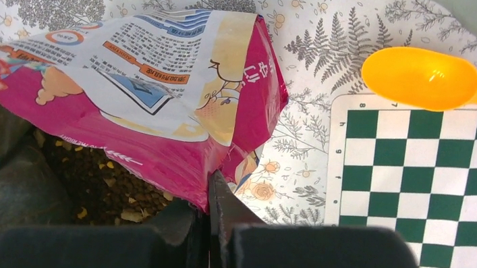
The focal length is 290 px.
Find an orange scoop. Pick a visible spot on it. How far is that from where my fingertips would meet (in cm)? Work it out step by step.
Where the fingertips would meet: pixel (207, 174), depth ~ 14.9 cm
Orange scoop: pixel (422, 77), depth ~ 33.3 cm
Ahead = object depth - fingertip depth = 33.3 - 14.9 = 18.4 cm
Right of the fingertips ~ 24.6 cm
Down from the fingertips ~ -8.8 cm
Total distance = sqrt(ahead**2 + right**2 + down**2) = sqrt(18.4**2 + 24.6**2 + (-8.8)**2) = 32.0 cm
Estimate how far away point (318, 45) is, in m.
0.359
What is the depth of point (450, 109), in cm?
32.0
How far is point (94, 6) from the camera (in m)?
0.392
